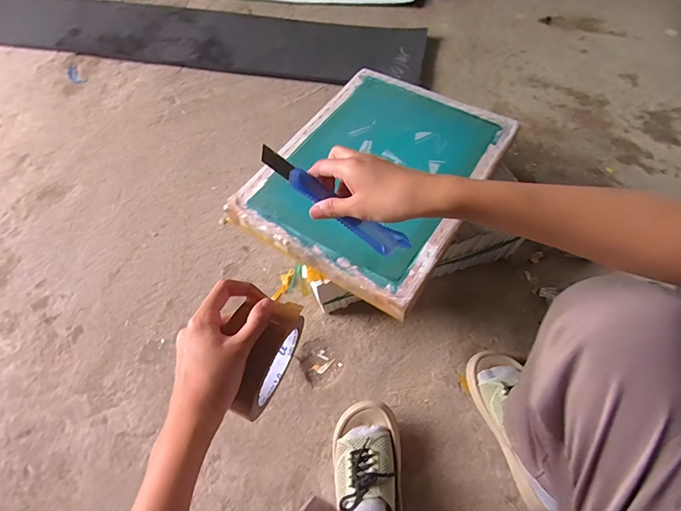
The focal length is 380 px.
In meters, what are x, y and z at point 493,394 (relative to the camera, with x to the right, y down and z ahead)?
(0.248, 0.225, 0.616)

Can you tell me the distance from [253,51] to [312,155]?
2.270 feet

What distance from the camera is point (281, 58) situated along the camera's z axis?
1.203 metres

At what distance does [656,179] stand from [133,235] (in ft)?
3.938

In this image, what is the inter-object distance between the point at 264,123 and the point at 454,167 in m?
0.553

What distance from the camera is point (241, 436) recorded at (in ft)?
2.081

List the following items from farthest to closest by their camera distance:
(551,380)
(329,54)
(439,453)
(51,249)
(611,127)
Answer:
(329,54), (611,127), (51,249), (439,453), (551,380)

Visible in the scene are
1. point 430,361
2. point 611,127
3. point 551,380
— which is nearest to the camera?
point 551,380

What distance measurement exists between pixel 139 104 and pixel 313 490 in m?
1.030

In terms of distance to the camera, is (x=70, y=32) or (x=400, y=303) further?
(x=70, y=32)

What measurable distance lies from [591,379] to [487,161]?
18.19 inches

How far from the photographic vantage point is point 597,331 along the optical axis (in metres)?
0.302

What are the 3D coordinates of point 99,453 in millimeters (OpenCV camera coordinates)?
(-396, 326, 626)

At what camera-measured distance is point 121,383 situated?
0.685 m

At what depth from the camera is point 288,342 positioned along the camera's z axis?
1.279 feet

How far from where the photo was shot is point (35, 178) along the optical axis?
918 mm

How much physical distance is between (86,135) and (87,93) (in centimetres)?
16.7

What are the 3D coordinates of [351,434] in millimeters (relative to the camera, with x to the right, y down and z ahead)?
(17, 272, 581)

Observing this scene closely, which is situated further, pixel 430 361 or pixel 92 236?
pixel 92 236

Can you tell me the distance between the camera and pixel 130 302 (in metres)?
0.758

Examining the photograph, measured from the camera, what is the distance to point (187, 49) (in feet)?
3.669

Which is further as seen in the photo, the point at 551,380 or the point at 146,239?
the point at 146,239

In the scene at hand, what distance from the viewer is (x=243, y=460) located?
61.4 centimetres
